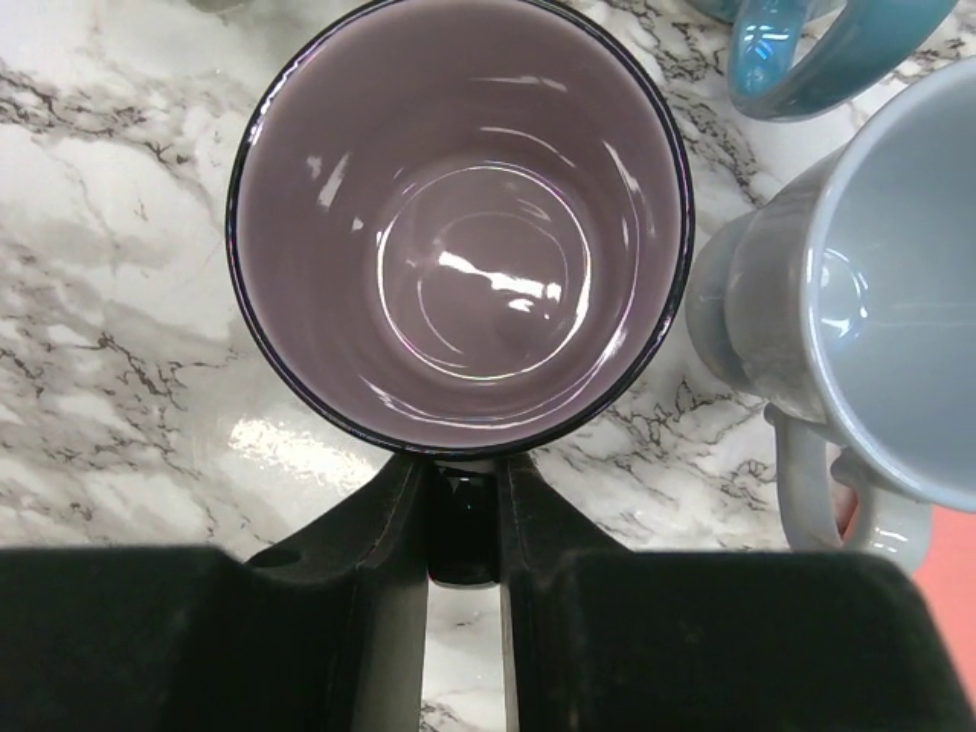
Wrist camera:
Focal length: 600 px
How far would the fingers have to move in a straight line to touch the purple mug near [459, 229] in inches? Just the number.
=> 2.1
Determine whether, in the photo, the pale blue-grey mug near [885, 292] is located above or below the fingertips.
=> above
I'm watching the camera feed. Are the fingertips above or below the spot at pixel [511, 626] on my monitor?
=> above
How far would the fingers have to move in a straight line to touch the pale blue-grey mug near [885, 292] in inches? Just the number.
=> 5.2
